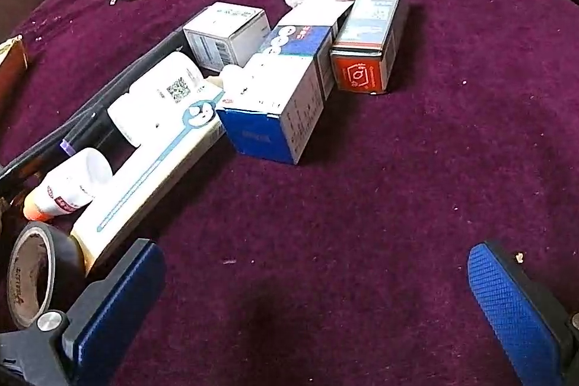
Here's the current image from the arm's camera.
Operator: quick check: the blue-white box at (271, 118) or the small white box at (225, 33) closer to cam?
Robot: the blue-white box
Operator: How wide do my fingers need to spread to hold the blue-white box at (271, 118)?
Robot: about 0.042 m
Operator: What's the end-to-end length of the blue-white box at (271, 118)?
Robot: about 0.076 m
